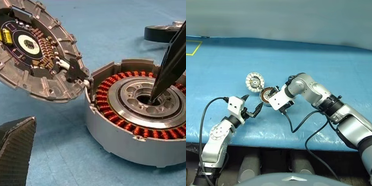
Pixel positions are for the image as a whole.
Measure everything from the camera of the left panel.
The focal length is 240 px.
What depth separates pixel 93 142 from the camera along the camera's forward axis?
0.18 meters

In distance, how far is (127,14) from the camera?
0.46 metres

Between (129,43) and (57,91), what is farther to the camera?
(129,43)

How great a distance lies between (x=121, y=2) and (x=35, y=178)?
1.481ft

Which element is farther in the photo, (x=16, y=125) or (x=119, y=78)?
(x=119, y=78)

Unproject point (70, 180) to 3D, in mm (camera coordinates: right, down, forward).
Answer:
(-14, 56, 148)

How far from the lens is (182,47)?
154 millimetres

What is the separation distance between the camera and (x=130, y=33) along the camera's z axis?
37.6 centimetres

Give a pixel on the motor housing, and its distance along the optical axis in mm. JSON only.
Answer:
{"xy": [149, 109], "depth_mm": 169}

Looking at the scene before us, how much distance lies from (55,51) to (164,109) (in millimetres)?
91

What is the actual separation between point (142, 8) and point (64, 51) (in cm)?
36.4

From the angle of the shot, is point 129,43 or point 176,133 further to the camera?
point 129,43

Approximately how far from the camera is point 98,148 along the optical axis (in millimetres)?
173

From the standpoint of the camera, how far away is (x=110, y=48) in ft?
1.07

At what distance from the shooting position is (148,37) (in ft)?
0.99

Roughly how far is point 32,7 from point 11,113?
8.5 centimetres

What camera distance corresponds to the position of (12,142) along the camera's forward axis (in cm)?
7.8

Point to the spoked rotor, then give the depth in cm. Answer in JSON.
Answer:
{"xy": [163, 31], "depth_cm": 28.7}

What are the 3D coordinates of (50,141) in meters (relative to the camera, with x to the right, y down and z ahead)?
(-0.031, 0.036, 0.174)
